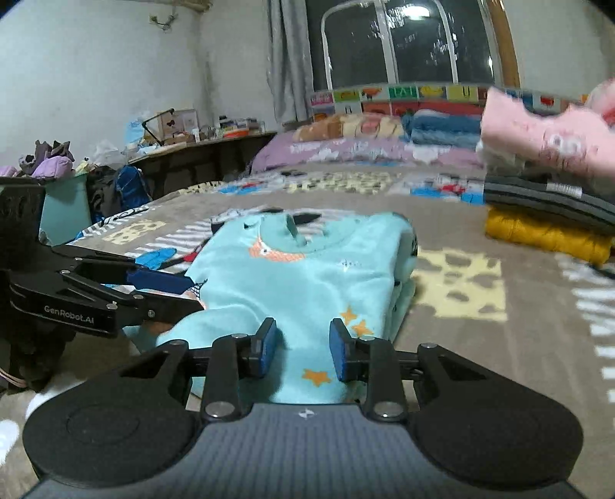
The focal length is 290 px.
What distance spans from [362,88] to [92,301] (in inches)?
68.72

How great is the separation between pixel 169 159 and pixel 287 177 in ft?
2.627

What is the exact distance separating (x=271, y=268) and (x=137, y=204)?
139.4 centimetres

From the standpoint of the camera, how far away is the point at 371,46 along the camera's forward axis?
1.344 metres

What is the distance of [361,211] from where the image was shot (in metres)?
0.465

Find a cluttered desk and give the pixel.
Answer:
(200,150)

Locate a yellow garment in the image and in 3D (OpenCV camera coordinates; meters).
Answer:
[546,234], at (0.290, -0.029, 0.251)

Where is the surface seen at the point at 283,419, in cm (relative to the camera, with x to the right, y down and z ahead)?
(-0.4, 3.5, 5.5)

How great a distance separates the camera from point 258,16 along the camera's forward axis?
150.8 cm

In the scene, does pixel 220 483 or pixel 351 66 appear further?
pixel 351 66

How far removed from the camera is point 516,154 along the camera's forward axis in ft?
0.782

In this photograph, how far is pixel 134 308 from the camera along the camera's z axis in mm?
153

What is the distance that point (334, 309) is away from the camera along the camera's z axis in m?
0.149

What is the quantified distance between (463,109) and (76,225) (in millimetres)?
2006

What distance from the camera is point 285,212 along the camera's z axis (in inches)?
20.07

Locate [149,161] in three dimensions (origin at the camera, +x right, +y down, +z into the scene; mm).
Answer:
(-817, -516, 1302)

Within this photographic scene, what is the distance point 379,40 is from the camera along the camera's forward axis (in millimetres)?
1302

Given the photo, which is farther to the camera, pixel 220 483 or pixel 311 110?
pixel 311 110

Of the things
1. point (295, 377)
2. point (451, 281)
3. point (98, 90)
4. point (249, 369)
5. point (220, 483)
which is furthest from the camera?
point (98, 90)
